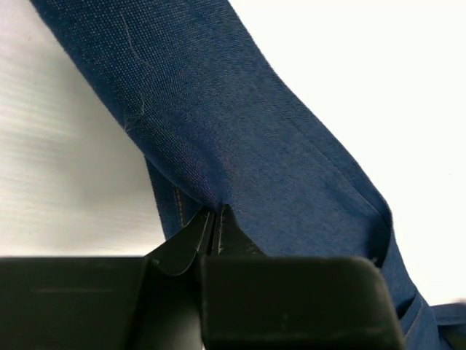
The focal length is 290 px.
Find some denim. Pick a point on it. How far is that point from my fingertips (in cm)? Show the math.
Where the fingertips would meet: at (217, 210), depth ≈ 14.9 cm
Denim: at (223, 135), depth ≈ 15.0 cm
Forward = object depth - fingertip depth = 15.0 - 14.9 = 0.1 cm
Right of the fingertips ≈ 0.3 cm
Down from the fingertips ≈ -3.9 cm
Straight-line distance = √(forward² + right² + down²) = √(0.1² + 0.3² + (-3.9)²) = 3.9 cm
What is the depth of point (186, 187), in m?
0.147
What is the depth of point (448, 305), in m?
0.436
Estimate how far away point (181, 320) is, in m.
0.059
